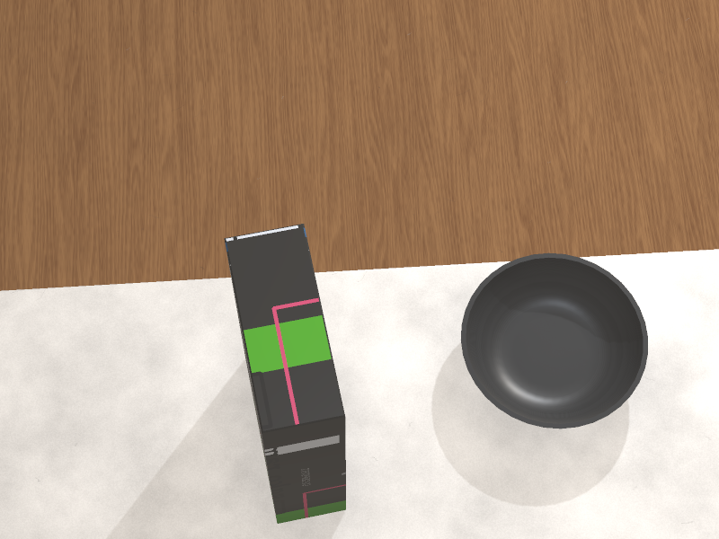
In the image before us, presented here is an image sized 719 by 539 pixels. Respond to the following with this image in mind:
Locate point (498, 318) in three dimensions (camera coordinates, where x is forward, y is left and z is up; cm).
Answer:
(95.7, -8.4, -3.0)

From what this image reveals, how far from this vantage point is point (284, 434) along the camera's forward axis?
76.0 cm

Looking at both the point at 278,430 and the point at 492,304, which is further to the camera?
the point at 492,304

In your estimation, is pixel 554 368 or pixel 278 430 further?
pixel 554 368

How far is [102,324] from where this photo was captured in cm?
96.2

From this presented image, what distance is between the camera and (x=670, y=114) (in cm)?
196.5

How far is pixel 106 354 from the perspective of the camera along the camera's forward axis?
954 mm

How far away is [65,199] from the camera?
1.91 m

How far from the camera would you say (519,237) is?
74.73 inches

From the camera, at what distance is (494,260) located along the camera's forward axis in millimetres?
1886

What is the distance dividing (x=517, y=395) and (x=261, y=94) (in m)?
1.10

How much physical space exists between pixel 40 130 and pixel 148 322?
104.4 centimetres

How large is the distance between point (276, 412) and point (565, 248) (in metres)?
1.18

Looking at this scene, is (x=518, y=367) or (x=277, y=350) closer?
(x=277, y=350)

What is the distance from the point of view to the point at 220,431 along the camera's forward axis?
93.6cm

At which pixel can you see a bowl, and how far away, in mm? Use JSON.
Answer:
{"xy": [554, 340], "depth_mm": 955}

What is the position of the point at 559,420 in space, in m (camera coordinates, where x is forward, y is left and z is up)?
(0.921, -0.116, -0.088)

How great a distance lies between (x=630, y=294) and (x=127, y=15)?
3.985ft
